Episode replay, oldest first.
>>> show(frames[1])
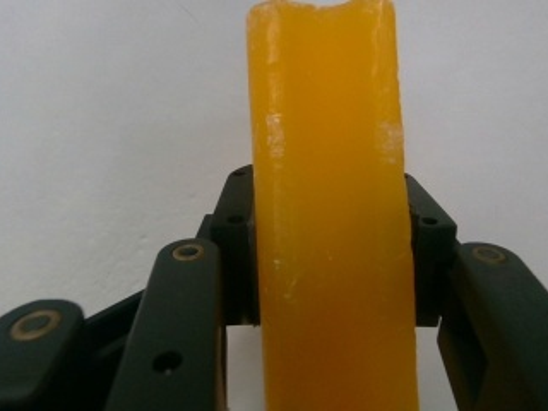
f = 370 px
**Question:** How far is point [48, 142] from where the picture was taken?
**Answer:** Approx. 151 millimeters

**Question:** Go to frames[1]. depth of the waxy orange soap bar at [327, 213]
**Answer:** Approx. 77 millimeters

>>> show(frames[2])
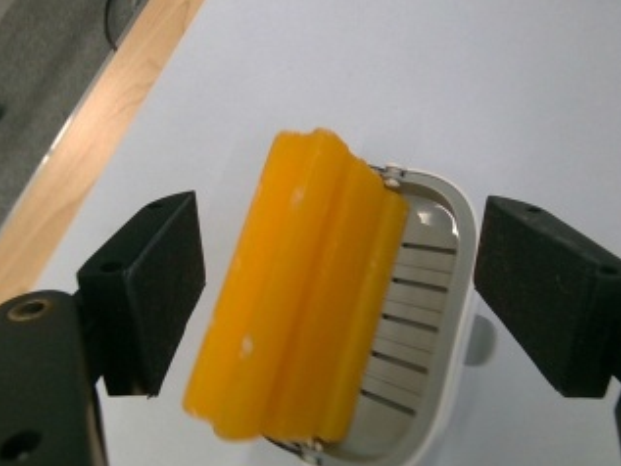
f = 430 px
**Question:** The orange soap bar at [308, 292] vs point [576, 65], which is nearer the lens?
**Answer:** The orange soap bar at [308, 292]

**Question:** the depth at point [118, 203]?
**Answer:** Approx. 268 millimeters

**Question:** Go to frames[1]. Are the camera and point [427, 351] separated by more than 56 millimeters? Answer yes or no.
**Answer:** Yes

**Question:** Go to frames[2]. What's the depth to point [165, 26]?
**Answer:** Approx. 311 millimeters

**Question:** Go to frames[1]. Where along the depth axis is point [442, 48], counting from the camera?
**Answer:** Approx. 144 millimeters

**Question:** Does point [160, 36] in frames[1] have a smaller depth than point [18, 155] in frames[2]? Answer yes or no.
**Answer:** Yes

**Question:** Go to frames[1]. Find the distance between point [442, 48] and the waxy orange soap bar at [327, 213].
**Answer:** Approx. 108 millimeters

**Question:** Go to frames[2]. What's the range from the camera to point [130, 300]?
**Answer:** Approx. 74 millimeters

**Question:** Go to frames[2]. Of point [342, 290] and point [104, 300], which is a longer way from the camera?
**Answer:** Point [342, 290]

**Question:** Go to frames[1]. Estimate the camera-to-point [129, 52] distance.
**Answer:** Approx. 152 millimeters

